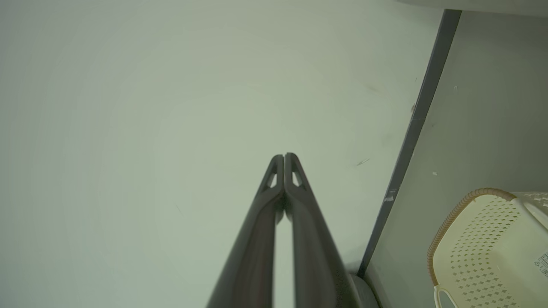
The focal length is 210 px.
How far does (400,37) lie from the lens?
0.474 metres

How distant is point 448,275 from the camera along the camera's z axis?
434 millimetres

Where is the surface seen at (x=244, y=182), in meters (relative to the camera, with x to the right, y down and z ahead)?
(-0.101, 0.097, 0.691)

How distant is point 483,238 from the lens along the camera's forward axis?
408 millimetres

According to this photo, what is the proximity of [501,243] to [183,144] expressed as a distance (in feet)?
2.466

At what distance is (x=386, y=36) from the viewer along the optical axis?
47.0 cm

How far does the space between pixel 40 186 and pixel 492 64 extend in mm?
1185

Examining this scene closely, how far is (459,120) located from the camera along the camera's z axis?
0.501m

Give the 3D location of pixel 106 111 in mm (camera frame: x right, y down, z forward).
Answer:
(-405, -96, 497)

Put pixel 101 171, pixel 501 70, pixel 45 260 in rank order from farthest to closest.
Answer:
pixel 45 260, pixel 101 171, pixel 501 70

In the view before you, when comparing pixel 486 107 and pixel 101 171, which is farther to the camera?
pixel 101 171

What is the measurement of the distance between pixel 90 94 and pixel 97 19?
0.545 feet

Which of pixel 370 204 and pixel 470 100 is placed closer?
pixel 470 100

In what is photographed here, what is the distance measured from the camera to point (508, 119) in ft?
1.278

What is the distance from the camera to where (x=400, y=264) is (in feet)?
2.663

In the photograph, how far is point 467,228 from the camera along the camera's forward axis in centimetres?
38.9

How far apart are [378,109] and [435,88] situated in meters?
0.152

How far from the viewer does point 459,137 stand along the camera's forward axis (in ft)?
1.663

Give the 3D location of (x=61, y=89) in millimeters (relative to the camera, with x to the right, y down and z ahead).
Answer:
(-477, -140, 449)

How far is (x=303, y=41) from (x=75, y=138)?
612 millimetres

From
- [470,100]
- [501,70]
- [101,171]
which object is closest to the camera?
[501,70]

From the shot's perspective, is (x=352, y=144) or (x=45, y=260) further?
(x=45, y=260)

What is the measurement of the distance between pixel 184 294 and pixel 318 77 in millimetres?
1247
